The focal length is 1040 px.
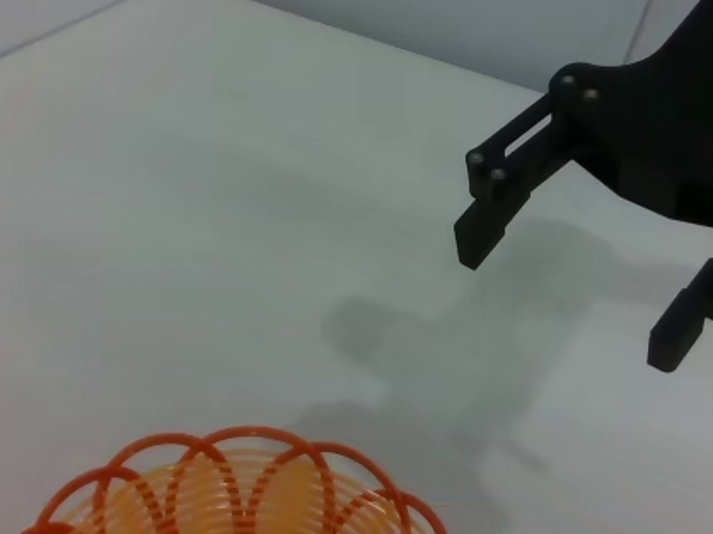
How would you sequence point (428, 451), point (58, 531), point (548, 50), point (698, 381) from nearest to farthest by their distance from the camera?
point (58, 531)
point (428, 451)
point (698, 381)
point (548, 50)

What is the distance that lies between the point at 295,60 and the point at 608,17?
26.2 centimetres

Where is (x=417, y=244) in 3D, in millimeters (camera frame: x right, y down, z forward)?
(35, -13, 609)

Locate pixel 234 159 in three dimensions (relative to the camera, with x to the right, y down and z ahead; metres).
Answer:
(-0.076, -0.067, 0.643)

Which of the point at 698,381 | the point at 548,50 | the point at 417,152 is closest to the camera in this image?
the point at 698,381

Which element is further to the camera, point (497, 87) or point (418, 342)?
point (497, 87)

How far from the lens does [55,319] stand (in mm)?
465

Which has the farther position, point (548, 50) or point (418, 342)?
point (548, 50)

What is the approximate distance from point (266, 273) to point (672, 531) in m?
0.229

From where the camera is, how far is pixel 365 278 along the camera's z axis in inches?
22.16

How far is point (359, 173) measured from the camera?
67.1 centimetres

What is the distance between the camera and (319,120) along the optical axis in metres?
0.727

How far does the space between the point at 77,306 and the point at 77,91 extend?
0.238 metres

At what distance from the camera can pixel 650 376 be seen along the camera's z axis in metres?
0.551

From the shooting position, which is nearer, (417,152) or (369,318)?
(369,318)

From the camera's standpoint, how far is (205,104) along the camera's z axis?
27.54 inches

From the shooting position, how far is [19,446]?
39.5cm

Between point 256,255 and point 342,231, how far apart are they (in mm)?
65

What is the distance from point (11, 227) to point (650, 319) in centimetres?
35.5

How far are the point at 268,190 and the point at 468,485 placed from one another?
246 mm

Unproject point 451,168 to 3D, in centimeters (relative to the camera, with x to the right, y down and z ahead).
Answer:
(6.4, -6.8, 71.2)

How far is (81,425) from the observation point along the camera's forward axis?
1.353ft

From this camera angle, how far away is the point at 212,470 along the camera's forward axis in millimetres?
354
